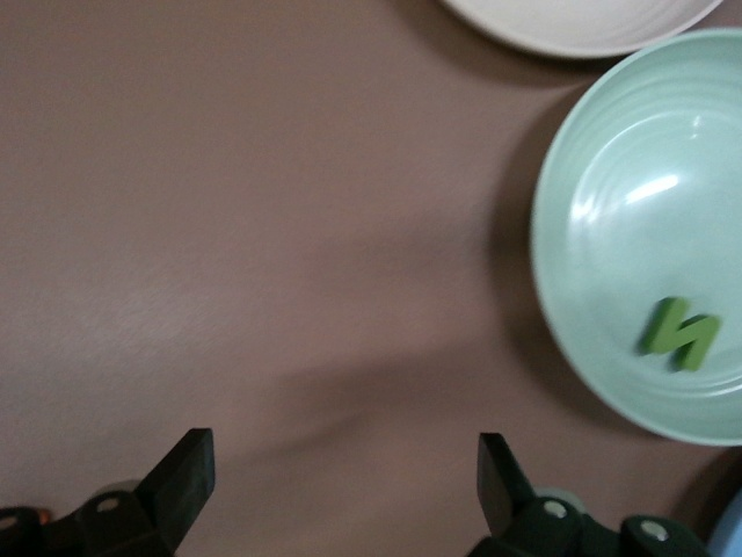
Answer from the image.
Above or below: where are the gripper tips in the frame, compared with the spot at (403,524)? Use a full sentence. The gripper tips appear above the spot at (403,524) in the frame.
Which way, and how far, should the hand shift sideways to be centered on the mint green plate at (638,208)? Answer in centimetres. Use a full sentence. To line the gripper up with the mint green plate, it needs to move 14.7 centimetres right.
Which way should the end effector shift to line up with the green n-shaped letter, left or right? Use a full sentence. The side of the gripper that the green n-shaped letter is on is the right.
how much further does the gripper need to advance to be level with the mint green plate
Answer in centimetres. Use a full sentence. To be level with the mint green plate, the gripper must still advance 7.7 centimetres.
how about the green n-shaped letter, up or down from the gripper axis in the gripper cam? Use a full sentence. To face the green n-shaped letter head-on, the arm should shift in its camera frame up.
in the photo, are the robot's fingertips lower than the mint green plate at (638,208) Yes.
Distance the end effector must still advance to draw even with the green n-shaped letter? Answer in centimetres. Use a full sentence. For the fingertips to be even with the green n-shaped letter, the arm must advance 6.1 centimetres.
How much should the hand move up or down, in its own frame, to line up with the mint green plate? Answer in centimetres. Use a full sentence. To bring the jaws onto the mint green plate vertically in the wrist view, the gripper should travel 9.5 centimetres up.
